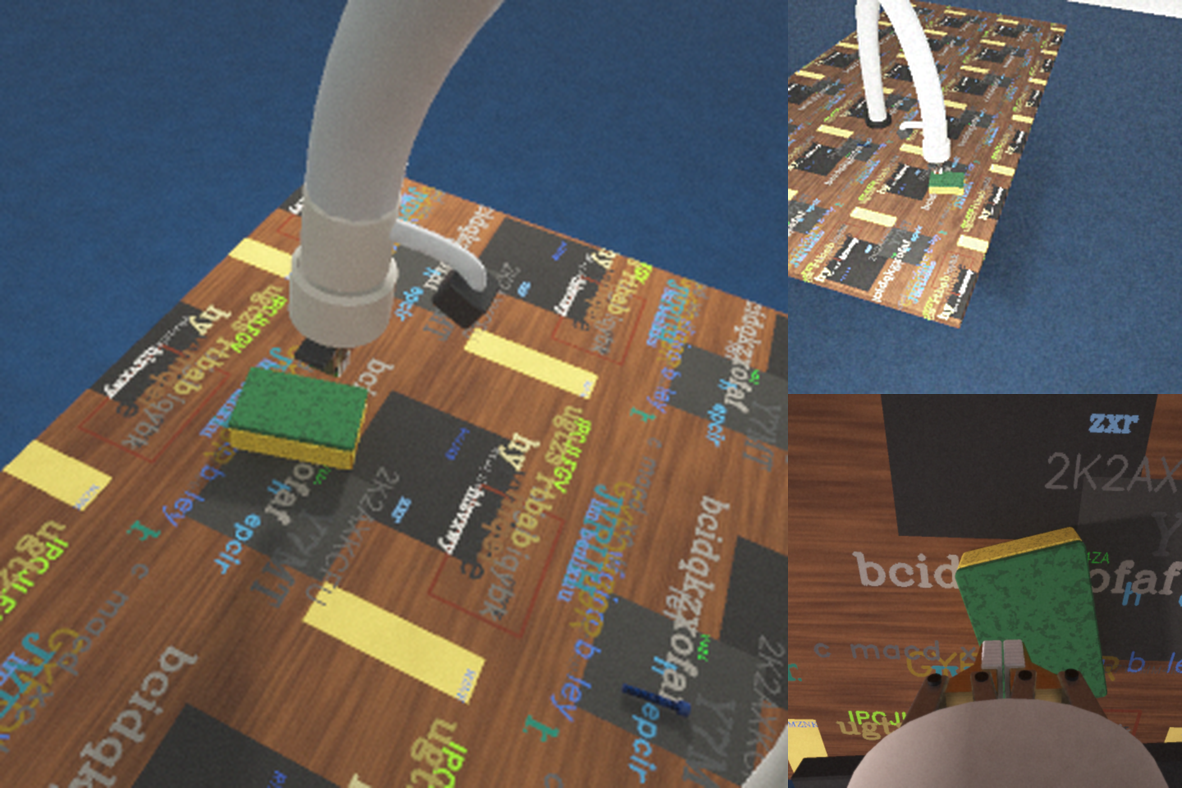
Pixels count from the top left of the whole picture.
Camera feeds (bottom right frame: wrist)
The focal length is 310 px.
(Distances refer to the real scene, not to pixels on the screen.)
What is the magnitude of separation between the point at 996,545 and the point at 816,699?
17.7 centimetres

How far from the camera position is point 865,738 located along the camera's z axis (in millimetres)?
253

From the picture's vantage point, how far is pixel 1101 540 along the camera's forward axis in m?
0.169

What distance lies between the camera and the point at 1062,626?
0.160 meters

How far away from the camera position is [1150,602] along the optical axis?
0.603 feet

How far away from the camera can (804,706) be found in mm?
241

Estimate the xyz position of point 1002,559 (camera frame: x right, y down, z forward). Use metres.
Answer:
(0.009, -0.015, 0.149)

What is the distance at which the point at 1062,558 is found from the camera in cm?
14.4

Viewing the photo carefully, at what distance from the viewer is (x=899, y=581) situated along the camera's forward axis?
0.189 meters

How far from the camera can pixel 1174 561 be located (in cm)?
17.1

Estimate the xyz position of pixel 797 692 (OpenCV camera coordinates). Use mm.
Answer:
(-132, 72, 235)

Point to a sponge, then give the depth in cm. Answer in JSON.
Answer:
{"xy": [1036, 602], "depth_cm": 15.5}

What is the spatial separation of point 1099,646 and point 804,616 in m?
0.179
